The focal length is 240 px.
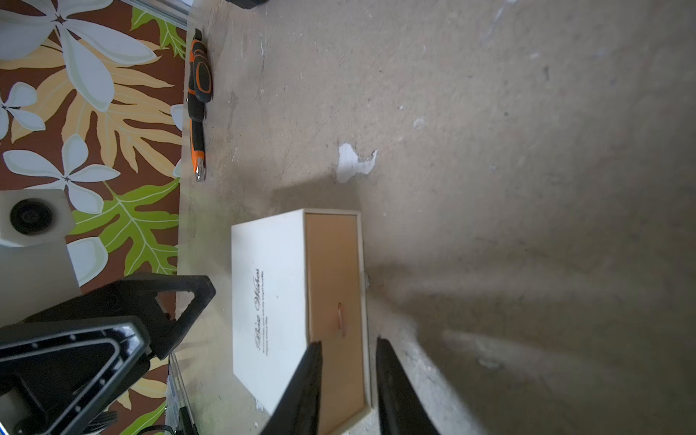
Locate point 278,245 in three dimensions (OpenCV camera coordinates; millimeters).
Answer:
(-32, 13, 116)

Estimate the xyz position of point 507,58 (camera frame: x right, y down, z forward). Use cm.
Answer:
(5.3, -4.8, 8.0)

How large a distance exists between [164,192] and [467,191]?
0.679 m

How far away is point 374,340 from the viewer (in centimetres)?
11.7

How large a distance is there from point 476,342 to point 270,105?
21.0 centimetres

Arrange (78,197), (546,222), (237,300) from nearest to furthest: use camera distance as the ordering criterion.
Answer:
(546,222) < (237,300) < (78,197)

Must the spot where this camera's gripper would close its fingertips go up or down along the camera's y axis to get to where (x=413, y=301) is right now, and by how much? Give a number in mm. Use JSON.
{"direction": "up", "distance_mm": 18}

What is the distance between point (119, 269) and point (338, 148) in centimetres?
64.1

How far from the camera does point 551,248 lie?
0.070m

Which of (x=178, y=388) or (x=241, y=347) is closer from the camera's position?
(x=241, y=347)

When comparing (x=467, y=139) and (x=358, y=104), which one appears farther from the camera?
(x=358, y=104)

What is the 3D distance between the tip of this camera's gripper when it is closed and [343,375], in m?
0.017

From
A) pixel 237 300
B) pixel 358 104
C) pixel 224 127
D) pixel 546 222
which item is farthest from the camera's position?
pixel 224 127

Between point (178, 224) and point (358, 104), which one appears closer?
point (358, 104)

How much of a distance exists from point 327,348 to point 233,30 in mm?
339

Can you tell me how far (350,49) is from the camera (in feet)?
0.444

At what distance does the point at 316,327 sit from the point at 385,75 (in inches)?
4.37

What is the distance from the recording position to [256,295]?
0.134 m

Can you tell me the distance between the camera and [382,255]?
11.5cm

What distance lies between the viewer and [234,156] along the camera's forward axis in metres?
0.275

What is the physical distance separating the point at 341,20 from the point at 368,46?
0.107 ft

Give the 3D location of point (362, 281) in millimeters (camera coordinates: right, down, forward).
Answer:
(8, 30, 122)

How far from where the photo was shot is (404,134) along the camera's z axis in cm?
10.8

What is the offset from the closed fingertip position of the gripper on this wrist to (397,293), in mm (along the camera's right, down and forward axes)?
(22, -19, 13)

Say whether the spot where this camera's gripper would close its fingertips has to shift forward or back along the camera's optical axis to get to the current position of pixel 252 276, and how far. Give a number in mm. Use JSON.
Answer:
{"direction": "forward", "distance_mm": 44}

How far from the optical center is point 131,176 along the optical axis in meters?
0.532

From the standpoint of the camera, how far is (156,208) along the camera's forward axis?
1.859 ft
